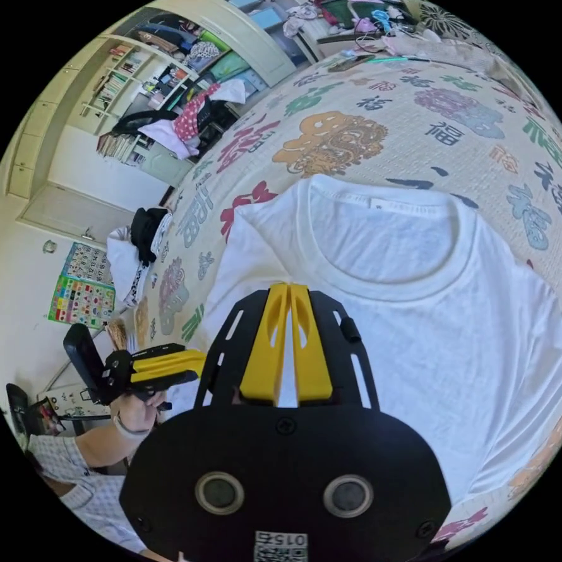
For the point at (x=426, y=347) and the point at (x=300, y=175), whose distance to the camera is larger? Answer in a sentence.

From the camera's viewpoint, the farther of the point at (x=426, y=347) and the point at (x=300, y=175) is the point at (x=300, y=175).

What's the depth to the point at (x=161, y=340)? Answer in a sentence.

The distance between the lens and the point at (x=161, y=340) is 398 millimetres.

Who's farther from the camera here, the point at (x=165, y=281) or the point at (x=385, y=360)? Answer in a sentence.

Of the point at (x=165, y=281) and the point at (x=385, y=360), the one sitting further away is the point at (x=165, y=281).

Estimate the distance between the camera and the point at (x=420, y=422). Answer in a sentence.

The distance from the camera to the point at (x=420, y=422) is 94 millimetres.

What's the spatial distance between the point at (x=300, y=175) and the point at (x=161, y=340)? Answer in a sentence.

Between the point at (x=300, y=175) and the point at (x=161, y=340), the distance is 496 millimetres.

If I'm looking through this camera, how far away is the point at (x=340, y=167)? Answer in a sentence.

Looking through the camera, the point at (x=340, y=167) is about 205 millimetres away.

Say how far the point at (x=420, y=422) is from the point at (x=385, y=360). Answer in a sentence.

The actual distance between the point at (x=420, y=422) and the point at (x=385, y=360) is close to 73 millimetres.

